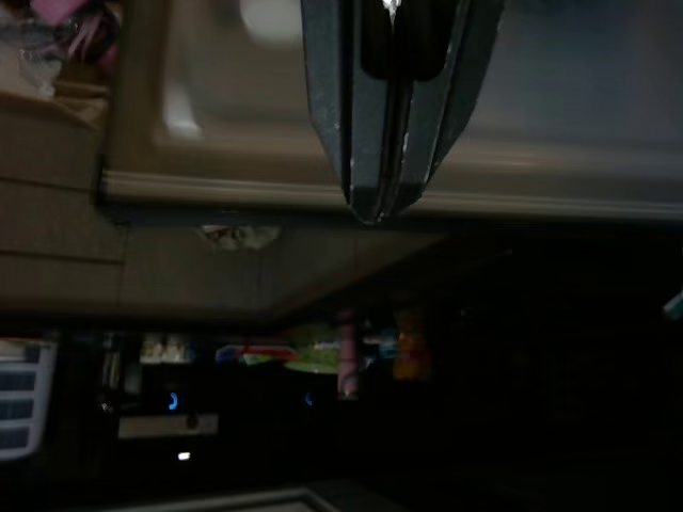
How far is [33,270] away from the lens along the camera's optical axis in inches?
39.18

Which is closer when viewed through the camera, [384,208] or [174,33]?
[384,208]

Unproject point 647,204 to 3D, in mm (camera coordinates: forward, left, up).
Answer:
(303, -221, 43)

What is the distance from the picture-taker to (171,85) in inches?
10.80

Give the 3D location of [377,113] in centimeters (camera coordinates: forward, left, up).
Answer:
(7.4, -0.6, 2.6)

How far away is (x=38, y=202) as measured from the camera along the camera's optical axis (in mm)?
985

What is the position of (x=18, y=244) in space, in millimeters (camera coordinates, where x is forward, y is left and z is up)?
(972, 751, 43)

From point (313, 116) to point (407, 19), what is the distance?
23 mm

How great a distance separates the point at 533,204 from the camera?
0.29m

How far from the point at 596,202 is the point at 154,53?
318 mm

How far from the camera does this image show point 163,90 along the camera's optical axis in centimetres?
27.3

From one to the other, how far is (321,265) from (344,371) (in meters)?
0.36

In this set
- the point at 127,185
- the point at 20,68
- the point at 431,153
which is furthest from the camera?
the point at 20,68

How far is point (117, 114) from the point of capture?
0.27 metres

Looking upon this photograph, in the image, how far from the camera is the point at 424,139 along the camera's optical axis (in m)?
0.08

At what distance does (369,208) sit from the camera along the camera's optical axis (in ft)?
0.31

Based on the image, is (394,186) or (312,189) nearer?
(394,186)

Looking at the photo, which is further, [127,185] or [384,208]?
[127,185]

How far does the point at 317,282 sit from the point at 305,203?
669 mm

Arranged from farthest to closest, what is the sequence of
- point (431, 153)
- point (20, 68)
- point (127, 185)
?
point (20, 68) > point (127, 185) > point (431, 153)

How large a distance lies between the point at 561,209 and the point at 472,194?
2.69 inches

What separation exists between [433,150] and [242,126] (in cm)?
22.4

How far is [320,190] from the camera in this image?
27.4 centimetres
